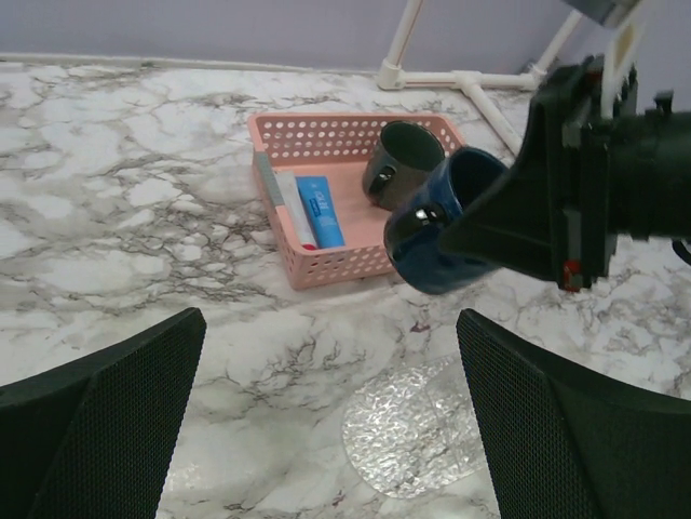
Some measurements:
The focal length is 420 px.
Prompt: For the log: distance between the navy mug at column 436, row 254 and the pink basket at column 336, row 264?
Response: 17.5 cm

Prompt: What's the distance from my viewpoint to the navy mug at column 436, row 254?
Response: 29.2 cm

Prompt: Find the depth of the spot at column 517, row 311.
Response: 55.2 cm

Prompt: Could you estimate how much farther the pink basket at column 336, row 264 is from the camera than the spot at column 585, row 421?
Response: 38.1 cm

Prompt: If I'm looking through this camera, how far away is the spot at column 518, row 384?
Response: 9.6 cm

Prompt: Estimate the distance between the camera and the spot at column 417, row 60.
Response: 81.8 cm

